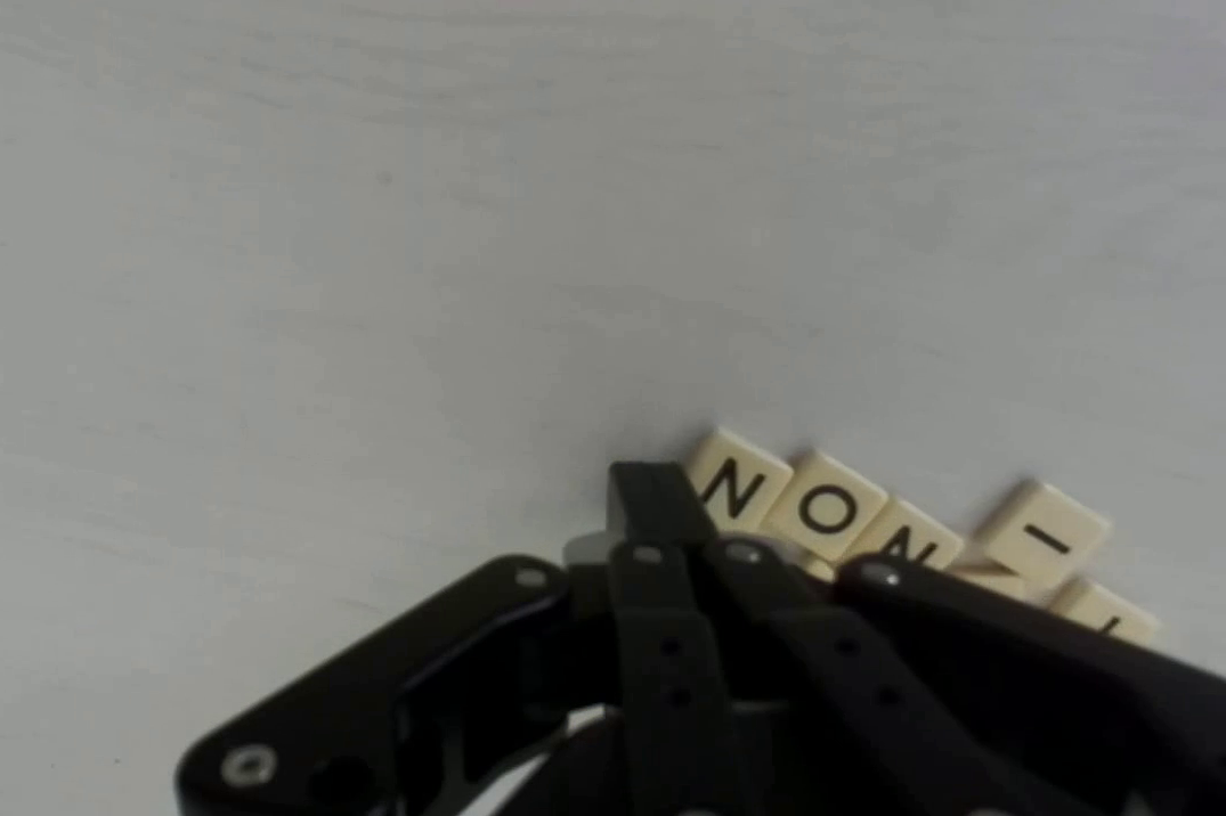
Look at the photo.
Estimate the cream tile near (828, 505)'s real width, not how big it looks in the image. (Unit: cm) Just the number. 1.9
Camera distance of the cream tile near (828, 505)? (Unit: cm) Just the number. 17.3
